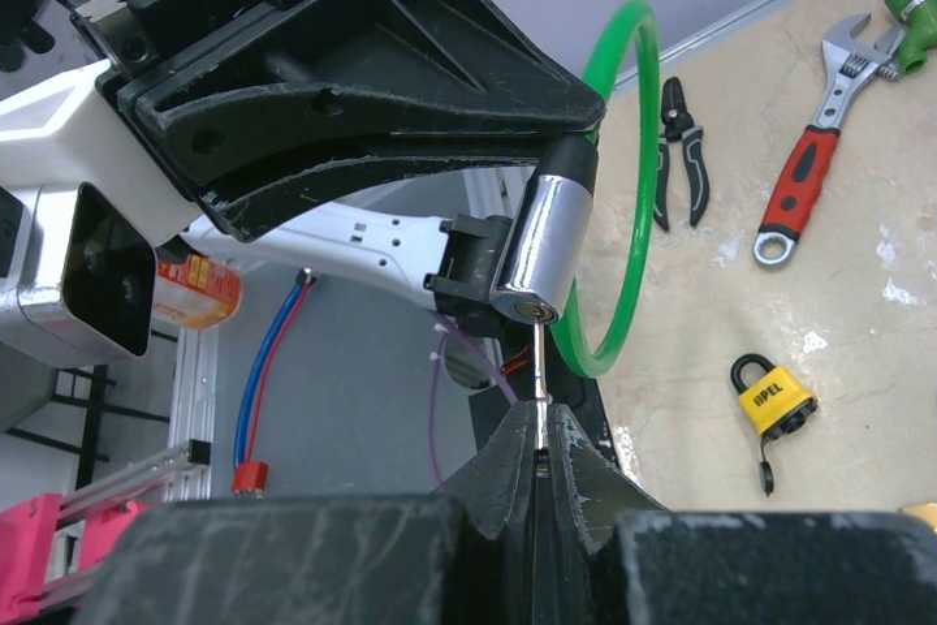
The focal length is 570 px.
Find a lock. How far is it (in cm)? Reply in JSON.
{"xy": [777, 400], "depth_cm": 41.0}
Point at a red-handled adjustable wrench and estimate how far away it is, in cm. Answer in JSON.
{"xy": [856, 61], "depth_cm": 49.1}
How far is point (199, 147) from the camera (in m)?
0.15
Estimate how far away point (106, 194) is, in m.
0.15
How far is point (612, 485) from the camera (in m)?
0.09
